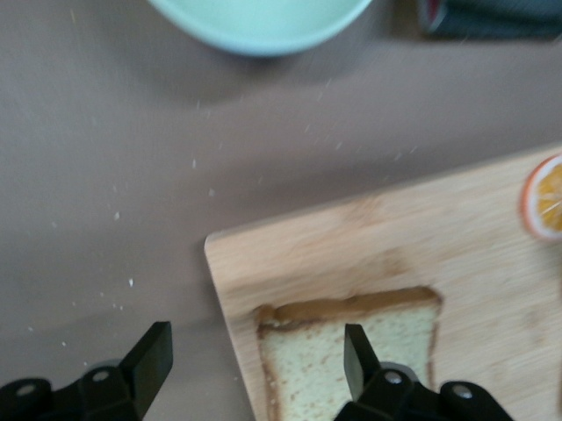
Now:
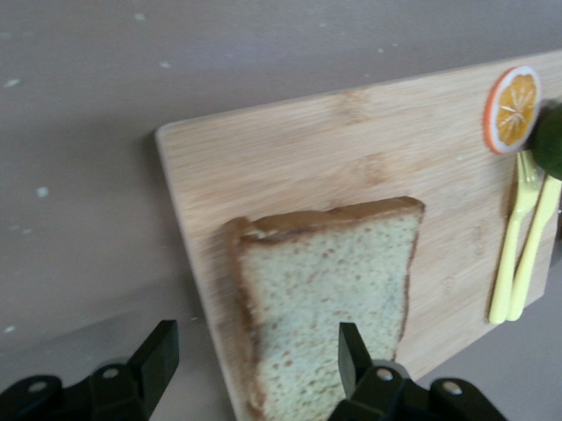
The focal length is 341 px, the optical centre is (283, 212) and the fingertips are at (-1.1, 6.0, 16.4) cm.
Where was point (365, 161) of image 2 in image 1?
[382, 256]
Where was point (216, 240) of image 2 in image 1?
[247, 322]
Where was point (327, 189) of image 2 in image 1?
[346, 280]
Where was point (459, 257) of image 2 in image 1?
[509, 343]
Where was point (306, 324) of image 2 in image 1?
[323, 399]
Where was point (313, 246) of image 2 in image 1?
[325, 334]
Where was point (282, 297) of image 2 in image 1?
[298, 374]
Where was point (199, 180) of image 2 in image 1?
[233, 277]
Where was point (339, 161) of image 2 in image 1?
[356, 257]
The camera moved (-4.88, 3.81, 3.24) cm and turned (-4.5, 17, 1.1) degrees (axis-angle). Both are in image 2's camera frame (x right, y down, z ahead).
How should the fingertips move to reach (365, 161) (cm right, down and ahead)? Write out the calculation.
Same point in image 1: (382, 256)
Lens distortion: small
With the camera's turn undone = (382, 256) rotated by (4.5, -17, -1.1) degrees = (278, 227)
Shift in x = 278 − 365 = -87 px
Pixels from centre = 278 − 283 = -5 px
Depth = (focal length × move right − pixels from centre × move ahead) ÷ shift = (341 × (-4.88) − (-5) × 3.24) ÷ (-87) = (-1664.08 − (-16.2)) ÷ (-87) = -1647.88 ÷ (-87) = 18.9 cm
Right of the camera = (x − centre x) × depth ÷ focal length = (365 − 283) × 18.9 ÷ 341 = 4.5 cm
Down from the camera = (y − centre y) × depth ÷ focal length = (161 − 212) × 18.9 ÷ 341 = -2.8 cm
Offset = (right, down, depth) − fingertips = (4.5, -2.8, 18.9) − (-1.1, 6.0, 16.4) = (5.6, -8.8, 2.5) cm
Is that point where the fingertips would close? no
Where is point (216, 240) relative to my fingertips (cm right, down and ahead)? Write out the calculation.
Same point in image 1: (247, 322)
Lens distortion: small
With the camera's turn undone = (247, 322) rotated by (4.5, -17, -1.1) degrees = (142, 302)
Shift in x = 142 − 216 = -74 px
Pixels from centre = 142 − 283 = -141 px
Depth = (focal length × move right − pixels from centre × move ahead) ÷ shift = (341 × (-4.88) − (-141) × 3.24) ÷ (-74) = (-1664.08 − (-456.84)) ÷ (-74) = -1207.24 ÷ (-74) = 16.3 cm
Right of the camera = (x − centre x) × depth ÷ focal length = (216 − 283) × 16.3 ÷ 341 = -3.2 cm
Down from the camera = (y − centre y) × depth ÷ focal length = (240 − 212) × 16.3 ÷ 341 = 1.3 cm
Offset = (right, down, depth) − fingertips = (-3.2, 1.3, 16.3) − (-1.1, 6.0, 16.4) = (-2.1, -4.7, -0.1) cm
Is that point where the fingertips would close? no
